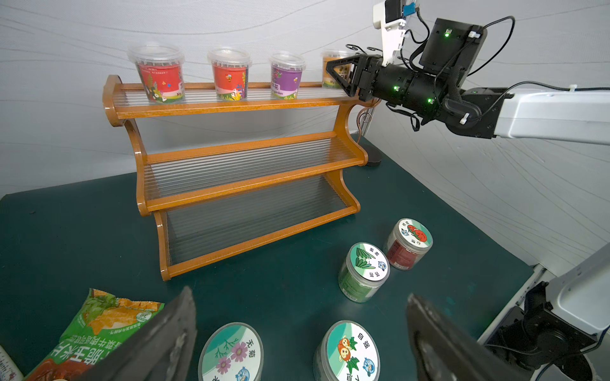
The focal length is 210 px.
What's the range from the camera to point <449, 221> in m? Round it. Tell me briefly. Answer: Depth: 0.67 metres.
Is the camera more than 0.3 metres away from point <230, 210>? Answer: Yes
farther from camera: point <337, 96> or point <443, 77>? Answer in a sentence. Answer: Point <337, 96> is further away.
